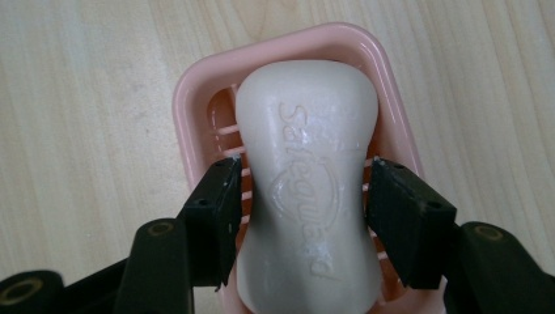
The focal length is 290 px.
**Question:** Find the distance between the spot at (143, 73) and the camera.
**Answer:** About 14.4 cm from the camera.

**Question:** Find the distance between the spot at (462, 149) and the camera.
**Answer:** About 13.6 cm from the camera.

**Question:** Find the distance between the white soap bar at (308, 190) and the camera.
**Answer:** About 7.5 cm from the camera.

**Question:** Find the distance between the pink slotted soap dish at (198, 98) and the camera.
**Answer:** About 10.9 cm from the camera.

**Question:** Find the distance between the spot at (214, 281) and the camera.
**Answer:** About 6.8 cm from the camera.

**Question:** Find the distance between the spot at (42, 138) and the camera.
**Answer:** About 14.5 cm from the camera.

